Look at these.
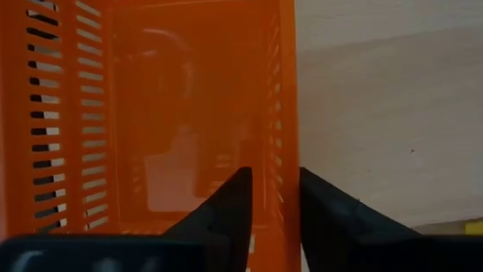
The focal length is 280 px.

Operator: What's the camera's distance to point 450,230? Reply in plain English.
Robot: The camera is 29.9 cm from point 450,230.
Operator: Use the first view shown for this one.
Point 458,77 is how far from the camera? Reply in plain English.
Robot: Roughly 28.9 cm.
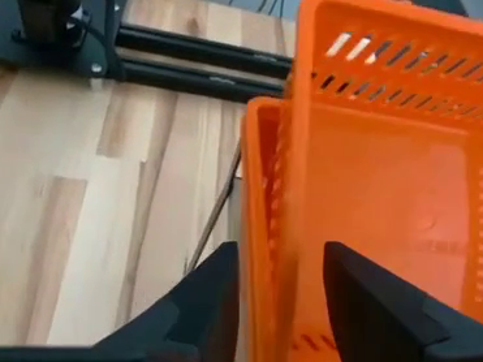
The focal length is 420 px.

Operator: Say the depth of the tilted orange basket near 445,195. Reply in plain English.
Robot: It's 19.7 cm away.
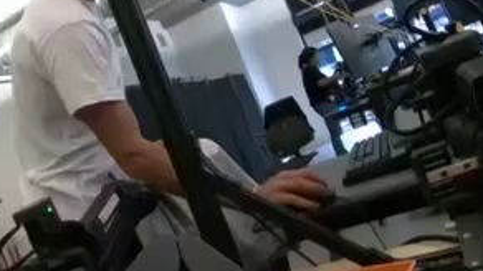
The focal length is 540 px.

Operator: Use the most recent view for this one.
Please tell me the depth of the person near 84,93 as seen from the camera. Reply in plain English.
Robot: Roughly 97.4 cm.
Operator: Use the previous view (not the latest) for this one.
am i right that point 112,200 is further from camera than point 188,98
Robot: no
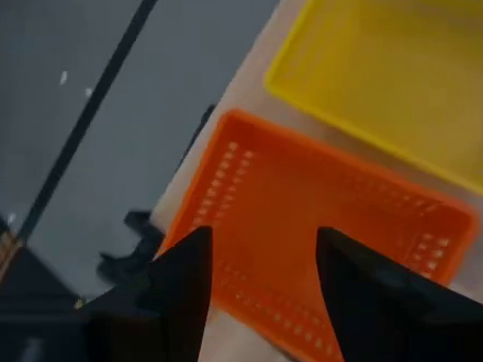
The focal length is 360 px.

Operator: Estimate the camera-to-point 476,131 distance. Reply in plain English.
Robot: I'd estimate 23.1 cm.
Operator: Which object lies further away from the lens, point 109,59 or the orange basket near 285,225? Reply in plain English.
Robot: Point 109,59, I'd say.
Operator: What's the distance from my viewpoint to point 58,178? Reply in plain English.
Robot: It's 150.9 cm away.
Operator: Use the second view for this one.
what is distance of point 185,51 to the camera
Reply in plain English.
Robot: Depth: 48.7 cm.
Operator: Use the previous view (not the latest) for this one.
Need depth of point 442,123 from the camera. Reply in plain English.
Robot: About 61.3 cm from the camera.
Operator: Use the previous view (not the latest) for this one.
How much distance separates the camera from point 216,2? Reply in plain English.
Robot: It's about 533.6 cm away.
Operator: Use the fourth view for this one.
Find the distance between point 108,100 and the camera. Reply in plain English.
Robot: It's 145.2 cm away.
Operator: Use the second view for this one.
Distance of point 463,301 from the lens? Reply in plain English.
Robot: About 19.2 cm from the camera.
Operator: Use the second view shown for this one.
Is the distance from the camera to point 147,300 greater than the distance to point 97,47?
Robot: no
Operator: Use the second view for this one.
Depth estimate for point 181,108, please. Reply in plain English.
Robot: That's 45.4 cm.
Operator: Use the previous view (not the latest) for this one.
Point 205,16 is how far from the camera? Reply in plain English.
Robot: It's roughly 534.9 cm from the lens.
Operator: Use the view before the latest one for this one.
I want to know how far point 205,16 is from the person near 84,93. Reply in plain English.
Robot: About 450.9 cm, straight-line.
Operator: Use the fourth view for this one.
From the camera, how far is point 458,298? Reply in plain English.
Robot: 6.4 cm, roughly.
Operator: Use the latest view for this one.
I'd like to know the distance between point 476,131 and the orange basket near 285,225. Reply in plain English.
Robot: I get 14.2 cm.
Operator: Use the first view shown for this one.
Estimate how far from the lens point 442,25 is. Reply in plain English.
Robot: The depth is 28.6 cm.
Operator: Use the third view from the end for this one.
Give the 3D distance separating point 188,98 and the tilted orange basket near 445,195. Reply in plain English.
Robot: Looks like 32.4 cm.
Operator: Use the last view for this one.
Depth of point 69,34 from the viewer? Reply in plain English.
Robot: I'd estimate 155.1 cm.
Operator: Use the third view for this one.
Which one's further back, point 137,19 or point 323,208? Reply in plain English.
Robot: Point 323,208 is farther.
